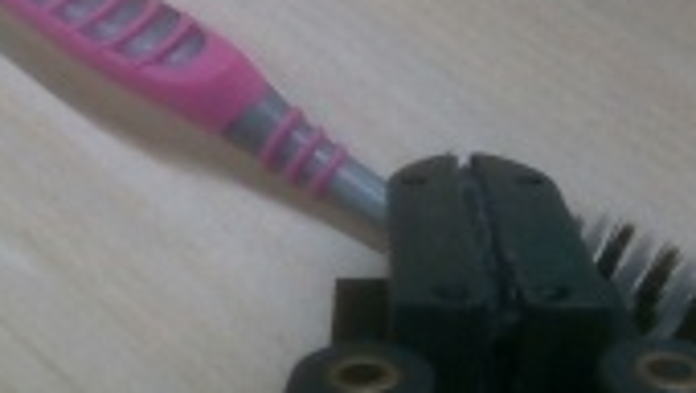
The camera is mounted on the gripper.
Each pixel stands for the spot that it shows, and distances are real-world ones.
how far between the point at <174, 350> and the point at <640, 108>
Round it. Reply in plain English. About 3 inches apart.
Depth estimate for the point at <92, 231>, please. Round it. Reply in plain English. The camera is 5 inches from the point at <92, 231>.
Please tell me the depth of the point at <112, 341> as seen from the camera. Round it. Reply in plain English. The camera is 4 inches from the point at <112, 341>.
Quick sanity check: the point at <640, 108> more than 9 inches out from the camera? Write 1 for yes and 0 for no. 0
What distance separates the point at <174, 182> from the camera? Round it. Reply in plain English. I'd estimate 5 inches.
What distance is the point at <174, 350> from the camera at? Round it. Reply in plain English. Around 4 inches.
